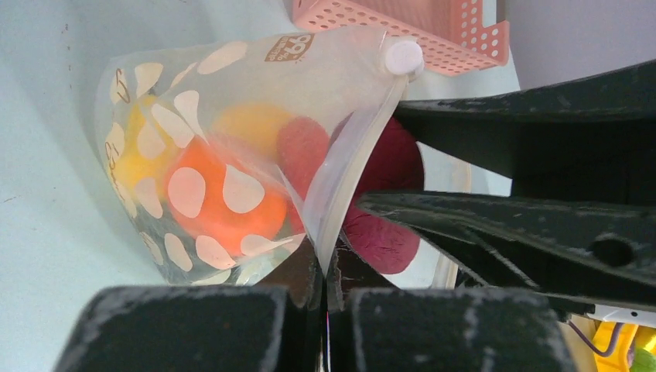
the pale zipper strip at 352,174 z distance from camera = 112 mm
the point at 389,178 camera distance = 137 mm
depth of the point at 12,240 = 241 mm
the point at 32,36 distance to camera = 248 mm
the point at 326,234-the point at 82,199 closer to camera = the point at 326,234
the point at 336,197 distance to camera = 110 mm
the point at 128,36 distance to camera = 281 mm
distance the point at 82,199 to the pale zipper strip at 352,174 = 255 mm
